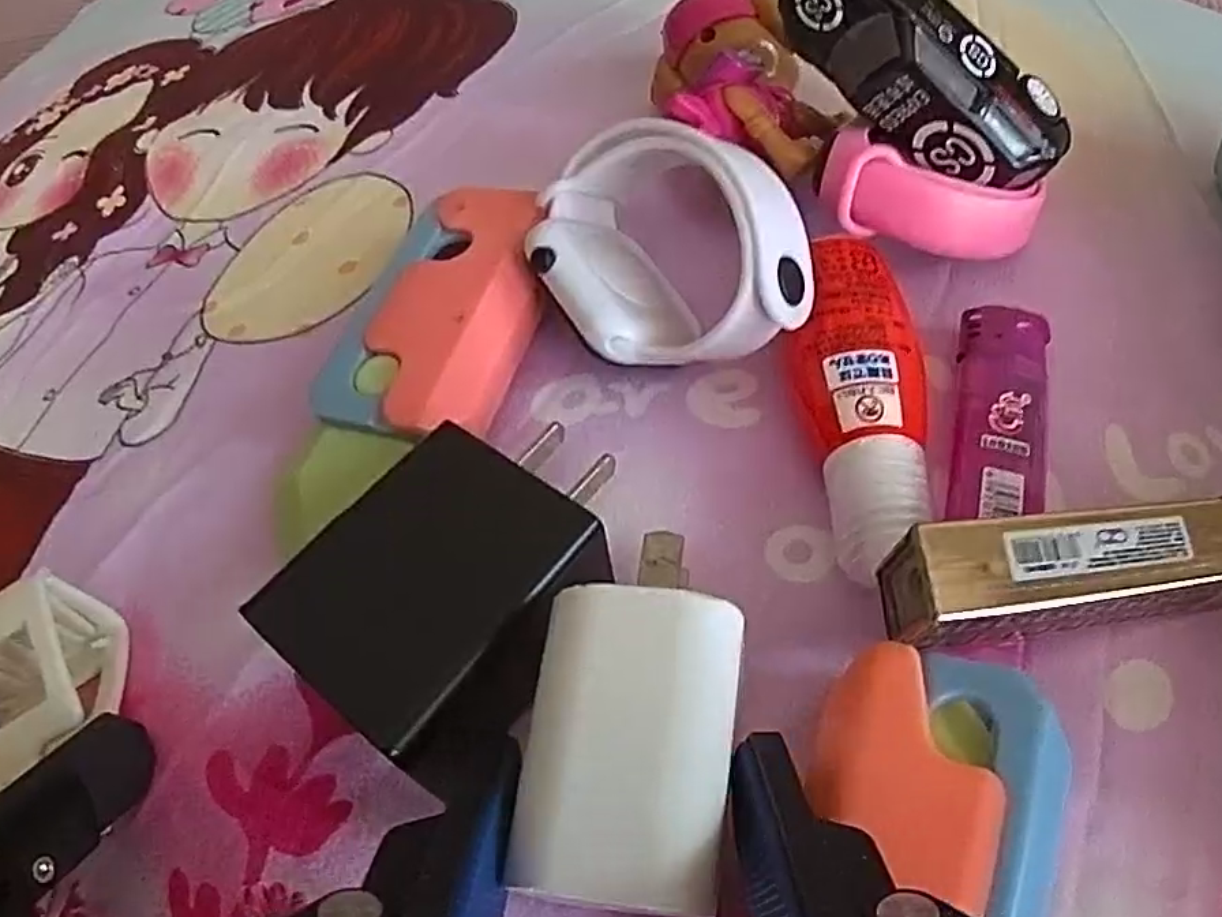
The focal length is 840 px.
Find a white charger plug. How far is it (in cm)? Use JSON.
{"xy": [638, 689], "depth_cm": 10.6}
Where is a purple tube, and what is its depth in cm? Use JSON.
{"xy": [1001, 388], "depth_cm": 15.2}
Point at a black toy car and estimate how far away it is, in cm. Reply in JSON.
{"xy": [903, 55], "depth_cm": 14.3}
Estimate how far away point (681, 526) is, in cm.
15.8
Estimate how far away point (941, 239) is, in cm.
15.9
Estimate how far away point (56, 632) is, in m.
0.143
